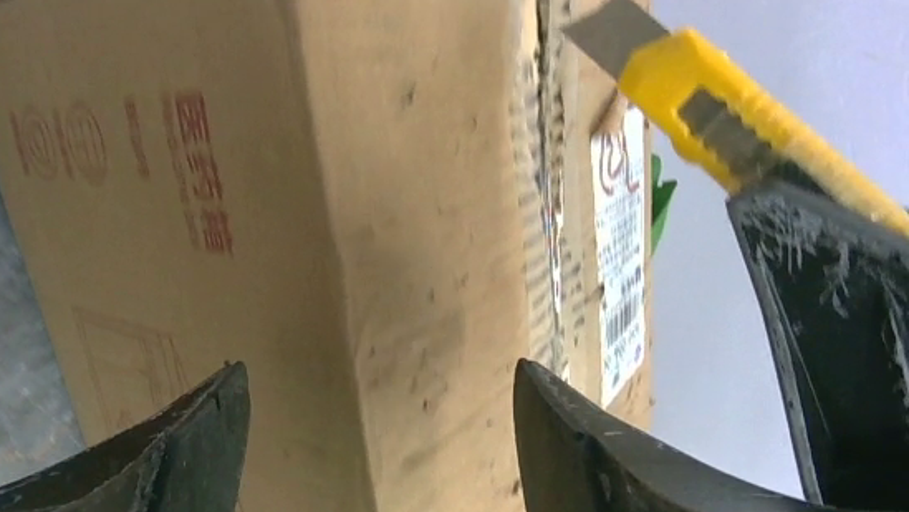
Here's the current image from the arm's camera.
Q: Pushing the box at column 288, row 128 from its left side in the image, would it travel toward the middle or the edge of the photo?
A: the middle
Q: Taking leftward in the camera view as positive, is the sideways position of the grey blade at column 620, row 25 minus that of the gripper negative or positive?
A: negative
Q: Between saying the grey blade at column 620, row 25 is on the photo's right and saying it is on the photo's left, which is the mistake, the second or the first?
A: the second
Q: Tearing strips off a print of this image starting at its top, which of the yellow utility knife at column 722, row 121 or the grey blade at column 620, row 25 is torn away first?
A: the grey blade
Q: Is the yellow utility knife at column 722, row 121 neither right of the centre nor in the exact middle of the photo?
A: no
